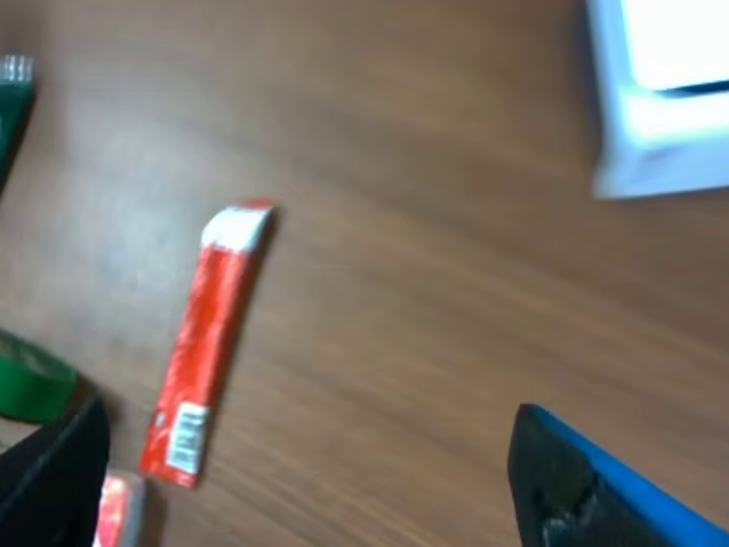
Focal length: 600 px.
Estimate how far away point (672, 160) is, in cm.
27.2
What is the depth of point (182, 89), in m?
0.381
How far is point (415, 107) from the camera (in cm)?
34.8
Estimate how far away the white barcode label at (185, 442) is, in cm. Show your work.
Physical size ~ 3.2 cm
Edge pixels: (181, 468), (193, 403)
Apparent size = sqrt((193 - 181)**2 + (468 - 403)**2) = 66 px
Distance = focal length * physical size / apparent size = 600 * 3.2 / 66 = 29.1 cm
